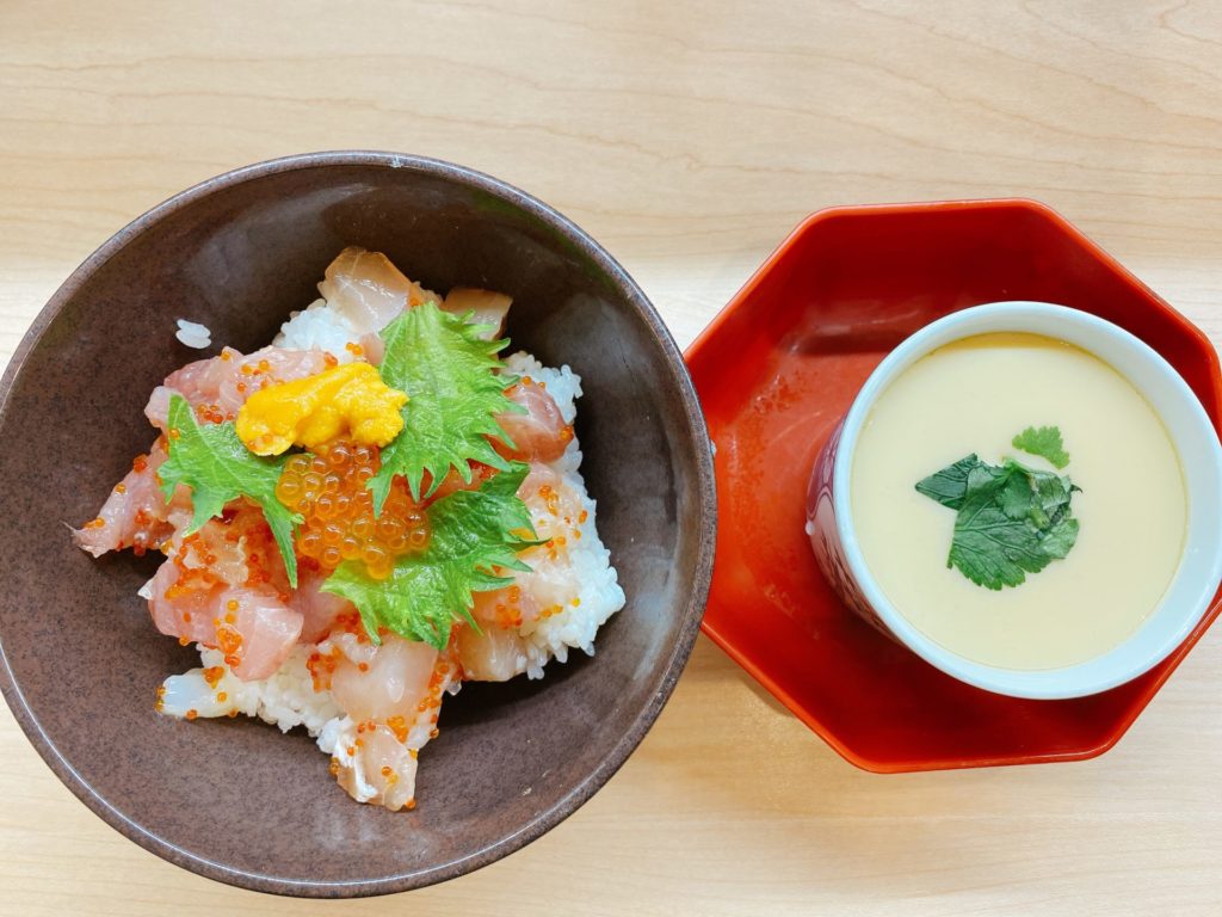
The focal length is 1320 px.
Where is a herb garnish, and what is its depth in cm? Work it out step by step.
Position in the image: (445, 564)
Endpoints: (366, 627), (528, 471)
Apparent size = √((528 - 366)² + (627 - 471)²) = 225 px
Real size ≈ 5.5 cm
Depth = focal length · real size / apparent size = 1320 · 5.5 / 225 = 32.3 cm
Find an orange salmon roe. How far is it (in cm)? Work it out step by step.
Position in the image: (350, 510)
Endpoints: (287, 462), (409, 553)
Apparent size = √((409 - 287)² + (553 - 462)²) = 152 px
Real size ≈ 3.7 cm
Depth = focal length · real size / apparent size = 1320 · 3.7 / 152 = 32.1 cm
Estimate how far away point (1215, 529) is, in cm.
32.3
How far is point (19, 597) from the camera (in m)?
0.32
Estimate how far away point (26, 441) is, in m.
0.32
